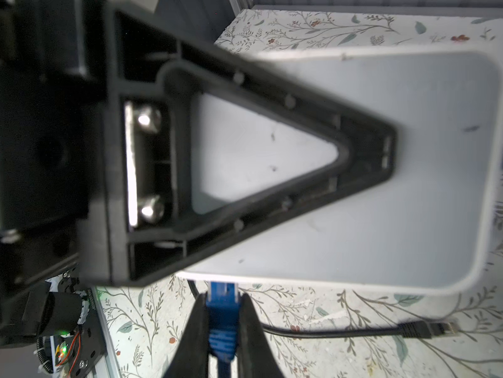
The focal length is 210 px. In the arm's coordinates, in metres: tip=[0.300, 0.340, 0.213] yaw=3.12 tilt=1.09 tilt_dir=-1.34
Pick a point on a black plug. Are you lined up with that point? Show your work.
Black plug: pixel (423, 328)
Where the gripper would land, going straight down: (222, 305)
Gap right in the image ≈ 0.116 m
Gap up in the image ≈ -0.009 m
Image right, in the arm's axes = (cos(yaw), sin(yaw)) = (cos(3.12), sin(3.12)) = (-1.000, 0.022)
Image up, in the arm's axes = (-sin(yaw), cos(yaw)) = (-0.022, -1.000)
Move = gap right × image right + gap up × image up = 0.116 × (-1.000, 0.022) + (-0.009) × (-0.022, -1.000) = (-0.116, 0.012) m
Goal = tip + move = (0.300, 0.340) + (-0.116, 0.012) = (0.184, 0.352) m
Distance to move = √((-0.116)² + 0.012²) = 0.117 m
Lined up (within 0.02 m)? 0.117 ≥ 0.02, so no
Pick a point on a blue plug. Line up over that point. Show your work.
Blue plug: pixel (221, 314)
Where the gripper would land, going straight down: (222, 305)
Gap right in the image ≈ 0.008 m
Gap up in the image ≈ -0.004 m
Image right, in the arm's axes = (cos(yaw), sin(yaw)) = (cos(3.12), sin(3.12)) = (-1.000, 0.022)
Image up, in the arm's axes = (-sin(yaw), cos(yaw)) = (-0.022, -1.000)
Move = gap right × image right + gap up × image up = 0.008 × (-1.000, 0.022) + (-0.004) × (-0.022, -1.000) = (-0.008, 0.004) m
Goal = tip + move = (0.300, 0.340) + (-0.008, 0.004) = (0.292, 0.344) m
Distance to move = √((-0.008)² + 0.004²) = 0.009 m
Lined up before moving (within 0.02 m)? 0.009 < 0.02, so yes
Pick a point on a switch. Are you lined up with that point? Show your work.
Switch: pixel (391, 213)
Where the gripper would land, going straight down: (222, 305)
Gap right in the image ≈ 0.068 m
Gap up in the image ≈ 0.019 m
Image right, in the arm's axes = (cos(yaw), sin(yaw)) = (cos(3.12), sin(3.12)) = (-1.000, 0.022)
Image up, in the arm's axes = (-sin(yaw), cos(yaw)) = (-0.022, -1.000)
Move = gap right × image right + gap up × image up = 0.068 × (-1.000, 0.022) + 0.019 × (-0.022, -1.000) = (-0.068, -0.018) m
Goal = tip + move = (0.300, 0.340) + (-0.068, -0.018) = (0.232, 0.322) m
Distance to move = √((-0.068)² + (-0.018)²) = 0.070 m
Lined up (within 0.02 m)? 0.070 ≥ 0.02, so no
